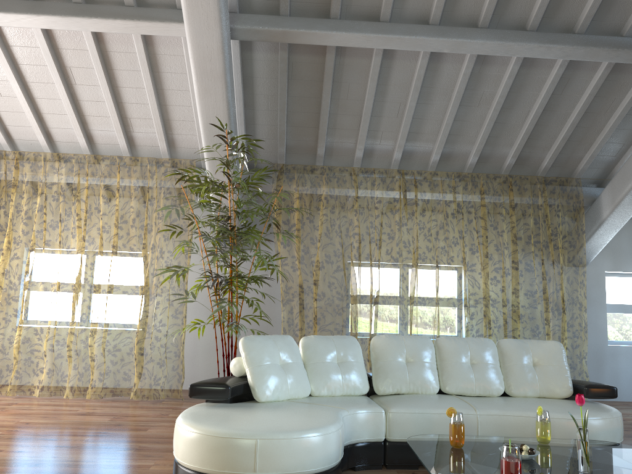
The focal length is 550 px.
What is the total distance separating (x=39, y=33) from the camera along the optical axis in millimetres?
4775

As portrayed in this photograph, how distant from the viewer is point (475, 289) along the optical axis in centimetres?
1126

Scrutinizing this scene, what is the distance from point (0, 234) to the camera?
549 inches

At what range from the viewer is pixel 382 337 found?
403 centimetres

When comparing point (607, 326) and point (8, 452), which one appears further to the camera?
point (607, 326)

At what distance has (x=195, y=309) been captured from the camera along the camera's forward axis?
663 centimetres

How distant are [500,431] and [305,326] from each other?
28.3ft

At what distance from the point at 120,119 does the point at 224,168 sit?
1353 millimetres

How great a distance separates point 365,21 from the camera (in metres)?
4.64

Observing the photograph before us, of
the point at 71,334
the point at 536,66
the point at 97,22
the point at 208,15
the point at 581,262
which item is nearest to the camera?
the point at 208,15

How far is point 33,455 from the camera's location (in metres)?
3.41

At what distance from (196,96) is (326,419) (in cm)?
302

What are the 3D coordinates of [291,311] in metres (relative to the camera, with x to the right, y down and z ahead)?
(-0.53, 1.64, 11.94)

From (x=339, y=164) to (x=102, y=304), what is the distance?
8.93 meters

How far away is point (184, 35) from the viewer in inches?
180

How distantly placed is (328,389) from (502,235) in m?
8.68

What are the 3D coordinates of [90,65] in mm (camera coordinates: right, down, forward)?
(-2118, -1608, 5138)

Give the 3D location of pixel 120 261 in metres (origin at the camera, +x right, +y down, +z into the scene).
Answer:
(-4.78, 0.61, 13.36)

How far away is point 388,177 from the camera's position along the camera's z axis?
471 inches

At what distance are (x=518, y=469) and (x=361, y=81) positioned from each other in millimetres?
4037

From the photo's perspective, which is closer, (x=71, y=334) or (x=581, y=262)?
(x=581, y=262)

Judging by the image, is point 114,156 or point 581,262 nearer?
point 581,262

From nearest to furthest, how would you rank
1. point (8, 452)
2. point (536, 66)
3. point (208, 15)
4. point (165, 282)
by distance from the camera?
point (8, 452) < point (208, 15) < point (536, 66) < point (165, 282)
